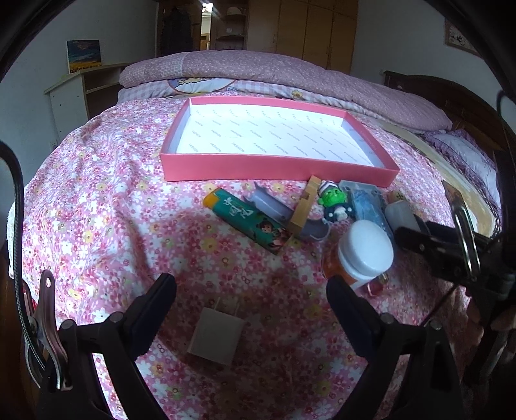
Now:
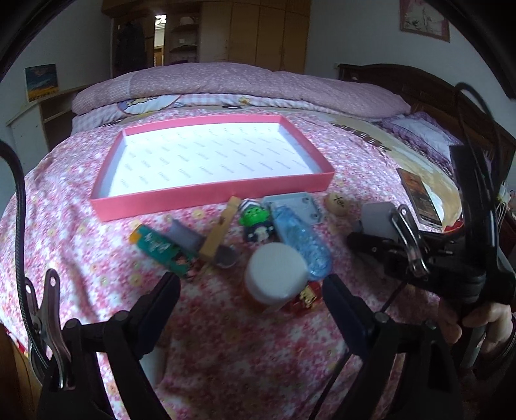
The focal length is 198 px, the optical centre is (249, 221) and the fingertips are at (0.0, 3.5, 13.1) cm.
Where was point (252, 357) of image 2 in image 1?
[330, 336]
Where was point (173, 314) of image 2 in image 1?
[251, 286]
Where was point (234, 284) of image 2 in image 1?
[317, 260]
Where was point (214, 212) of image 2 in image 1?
[294, 188]
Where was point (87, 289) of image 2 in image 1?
[144, 249]
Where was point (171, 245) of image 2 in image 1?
[254, 212]
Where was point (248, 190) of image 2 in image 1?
[326, 172]
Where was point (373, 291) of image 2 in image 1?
[425, 287]
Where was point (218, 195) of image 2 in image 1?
[299, 173]
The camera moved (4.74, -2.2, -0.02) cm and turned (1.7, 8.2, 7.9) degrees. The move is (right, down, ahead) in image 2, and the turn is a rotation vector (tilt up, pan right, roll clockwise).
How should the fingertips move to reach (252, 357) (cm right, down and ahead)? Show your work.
Same point in image 1: (330, 336)
Lens distortion: too large to triangulate
Estimated depth ≈ 11.6 cm
Right of the camera ≈ 0.2 cm
Down from the camera ≈ 9.6 cm
From the fingertips = (right, down, depth) − fingertips = (0.2, 9.6, 11.6) − (0.0, 3.5, 13.1) = (0.2, 6.1, -1.5) cm
Between the fingers? no
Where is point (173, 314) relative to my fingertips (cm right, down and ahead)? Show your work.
Same point in image 1: (251, 286)
Lens distortion: too large to triangulate
Estimated depth ≈ 13.0 cm
Right of the camera ≈ -5.8 cm
Down from the camera ≈ 7.1 cm
From the fingertips = (right, down, depth) − fingertips = (-5.8, 7.1, 13.0) − (0.0, 3.5, 13.1) = (-5.8, 3.6, -0.1) cm
Between the fingers? no
